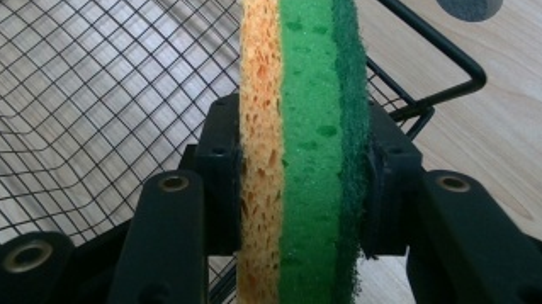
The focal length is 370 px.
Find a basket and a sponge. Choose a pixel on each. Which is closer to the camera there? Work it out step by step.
Basket: at (67, 72), depth ~ 21.5 cm
Sponge: at (303, 94), depth ~ 7.7 cm
Depths: 7.7 < 21.5
Answer: sponge
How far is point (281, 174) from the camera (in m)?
0.07
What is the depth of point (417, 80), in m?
0.23
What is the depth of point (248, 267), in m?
0.08
